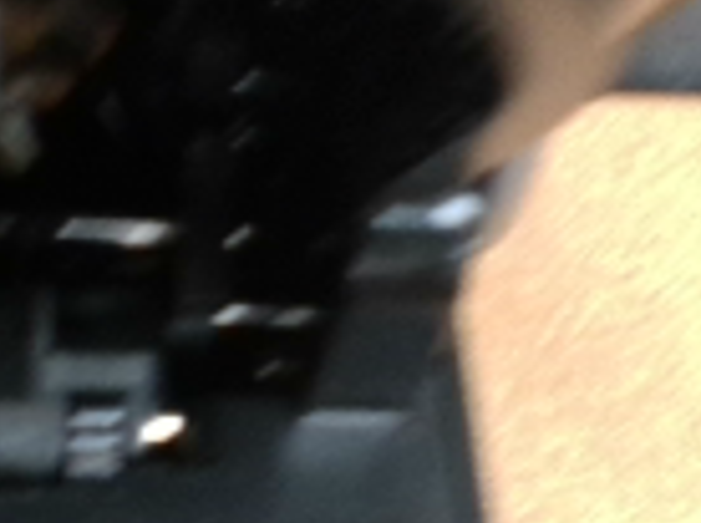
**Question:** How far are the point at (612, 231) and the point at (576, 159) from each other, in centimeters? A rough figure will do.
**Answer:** The distance is about 3 centimetres.

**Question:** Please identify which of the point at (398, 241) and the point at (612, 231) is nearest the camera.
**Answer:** Should be the point at (398, 241).

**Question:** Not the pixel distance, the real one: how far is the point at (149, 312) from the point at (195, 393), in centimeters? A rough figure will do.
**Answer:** About 1 centimetre apart.

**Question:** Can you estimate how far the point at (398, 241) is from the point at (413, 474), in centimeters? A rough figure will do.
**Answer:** 3 centimetres or so.

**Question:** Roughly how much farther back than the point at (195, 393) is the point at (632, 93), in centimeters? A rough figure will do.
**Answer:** It's 43 centimetres farther away.

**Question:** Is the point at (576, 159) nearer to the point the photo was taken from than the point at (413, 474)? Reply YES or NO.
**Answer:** NO

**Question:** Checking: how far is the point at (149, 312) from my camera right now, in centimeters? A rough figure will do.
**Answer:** The camera is 15 centimetres from the point at (149, 312).

